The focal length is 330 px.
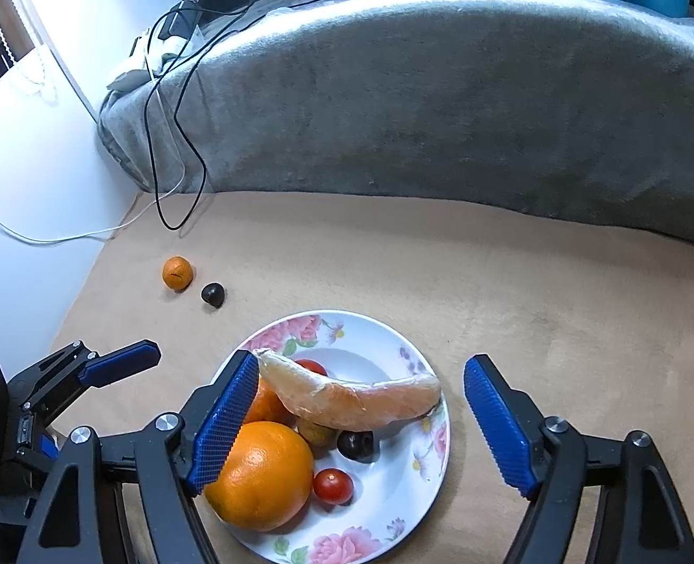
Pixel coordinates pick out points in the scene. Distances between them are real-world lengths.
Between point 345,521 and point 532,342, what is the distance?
0.17 meters

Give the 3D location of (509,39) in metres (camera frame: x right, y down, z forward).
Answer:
(0.101, -0.152, 0.144)

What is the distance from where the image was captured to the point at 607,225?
0.729 feet

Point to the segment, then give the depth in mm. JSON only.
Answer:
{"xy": [357, 398], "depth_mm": 171}

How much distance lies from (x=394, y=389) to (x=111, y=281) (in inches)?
18.07

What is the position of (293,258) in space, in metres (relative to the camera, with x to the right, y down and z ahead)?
(-0.052, -0.022, 0.314)

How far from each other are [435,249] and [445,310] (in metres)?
0.06

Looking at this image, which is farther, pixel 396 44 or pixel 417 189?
pixel 417 189

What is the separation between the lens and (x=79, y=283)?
0.43m

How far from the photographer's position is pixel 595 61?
124mm

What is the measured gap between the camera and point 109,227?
1.558 feet

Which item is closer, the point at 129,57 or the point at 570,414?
the point at 570,414

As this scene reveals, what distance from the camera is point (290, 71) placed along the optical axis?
228mm

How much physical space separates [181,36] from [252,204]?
0.893 feet

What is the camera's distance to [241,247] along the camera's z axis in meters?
0.35

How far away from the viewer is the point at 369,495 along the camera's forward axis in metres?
0.17

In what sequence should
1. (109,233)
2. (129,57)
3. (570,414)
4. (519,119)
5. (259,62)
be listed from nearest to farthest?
(570,414) < (519,119) < (259,62) < (129,57) < (109,233)

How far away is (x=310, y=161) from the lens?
320 millimetres
